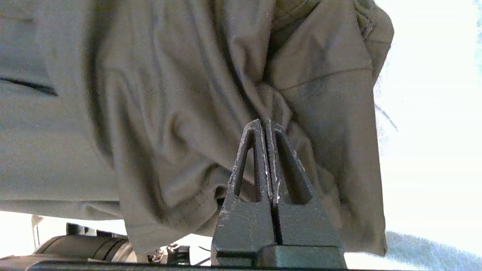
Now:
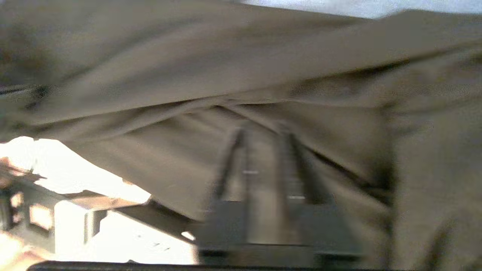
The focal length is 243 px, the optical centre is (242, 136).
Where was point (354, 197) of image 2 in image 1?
[12, 96]
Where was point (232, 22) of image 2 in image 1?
out of view
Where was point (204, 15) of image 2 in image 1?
out of view
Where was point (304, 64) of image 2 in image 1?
out of view
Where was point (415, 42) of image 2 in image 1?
out of view
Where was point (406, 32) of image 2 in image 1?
out of view
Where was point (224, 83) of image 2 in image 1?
out of view
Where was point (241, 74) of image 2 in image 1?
out of view
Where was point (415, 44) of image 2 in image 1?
out of view
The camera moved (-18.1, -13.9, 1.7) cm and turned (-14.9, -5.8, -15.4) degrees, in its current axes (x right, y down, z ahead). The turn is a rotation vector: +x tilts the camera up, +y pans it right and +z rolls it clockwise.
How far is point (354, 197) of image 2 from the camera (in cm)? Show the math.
Same point in image 1: (12, 96)
Lens distortion: small
With the camera's turn undone = (12, 96) rotated by (14.9, 5.8, 15.4) degrees = (60, -26)
Disparity in x = 60 - 354 = -294 px
Pixels from centre = 60 - 242 = -182 px
Depth = (focal length * move right - pixels from centre * move ahead) / disparity = (243 * (-18.1) - (-182) * 1.7) / (-294) = (-4398.3 - (-309.4)) / (-294) = -4088.9 / (-294) = 13.9 cm
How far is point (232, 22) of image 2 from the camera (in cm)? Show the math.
Same point in image 1: out of view, so can't triangulate
Depth ≈ 13.5 cm
